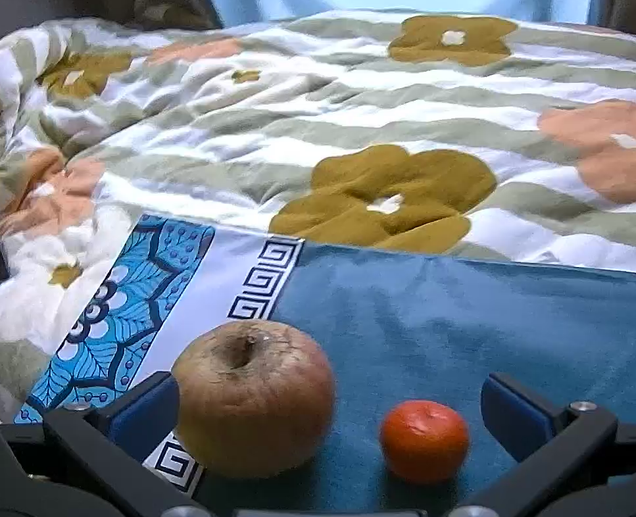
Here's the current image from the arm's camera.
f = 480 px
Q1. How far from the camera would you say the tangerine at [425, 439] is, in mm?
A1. 186 mm

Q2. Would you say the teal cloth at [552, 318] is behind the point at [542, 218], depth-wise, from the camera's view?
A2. nope

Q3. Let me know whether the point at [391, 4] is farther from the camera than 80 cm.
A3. yep

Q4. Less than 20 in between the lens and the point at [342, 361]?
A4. yep

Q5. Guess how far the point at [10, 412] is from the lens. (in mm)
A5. 499 mm

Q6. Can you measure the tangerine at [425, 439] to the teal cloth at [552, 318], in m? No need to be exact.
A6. 0.11 m

